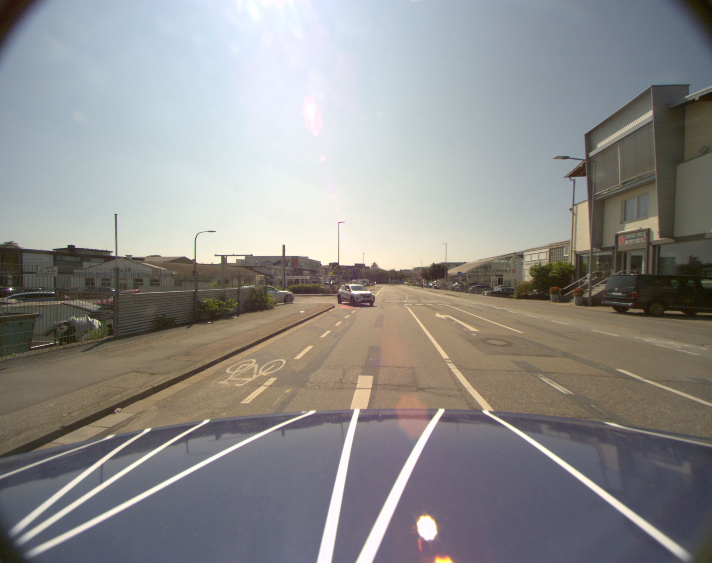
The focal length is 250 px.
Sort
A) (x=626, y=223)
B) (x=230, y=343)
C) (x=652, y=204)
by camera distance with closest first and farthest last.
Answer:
(x=230, y=343), (x=652, y=204), (x=626, y=223)

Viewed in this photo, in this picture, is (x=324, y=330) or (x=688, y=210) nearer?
(x=324, y=330)

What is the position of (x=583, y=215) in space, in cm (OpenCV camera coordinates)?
(1914, -581, 2118)

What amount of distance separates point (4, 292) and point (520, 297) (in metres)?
29.3

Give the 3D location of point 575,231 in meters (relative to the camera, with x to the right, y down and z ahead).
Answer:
(19.26, -4.61, 22.05)

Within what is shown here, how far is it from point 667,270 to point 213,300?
992 inches

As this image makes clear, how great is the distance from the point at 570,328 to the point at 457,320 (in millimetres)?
4359

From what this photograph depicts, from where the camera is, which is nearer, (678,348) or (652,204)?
(678,348)

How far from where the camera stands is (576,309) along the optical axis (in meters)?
16.3

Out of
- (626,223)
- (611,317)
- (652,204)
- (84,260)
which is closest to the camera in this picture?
(611,317)

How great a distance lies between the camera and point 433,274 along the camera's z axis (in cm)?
6298

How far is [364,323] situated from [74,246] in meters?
76.2

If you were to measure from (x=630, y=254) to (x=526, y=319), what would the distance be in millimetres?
11395

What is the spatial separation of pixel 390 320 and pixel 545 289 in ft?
63.3

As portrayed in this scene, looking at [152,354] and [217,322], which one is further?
[217,322]

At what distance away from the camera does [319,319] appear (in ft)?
38.9

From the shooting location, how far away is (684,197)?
14.0 m

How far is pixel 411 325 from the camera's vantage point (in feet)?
34.1

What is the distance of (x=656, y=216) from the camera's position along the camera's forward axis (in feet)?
50.6

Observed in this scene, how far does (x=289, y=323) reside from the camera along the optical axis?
32.8ft

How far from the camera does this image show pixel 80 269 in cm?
4054

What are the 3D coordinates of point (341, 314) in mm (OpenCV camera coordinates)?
(-854, 1606, 13578)

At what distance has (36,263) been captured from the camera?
142 feet
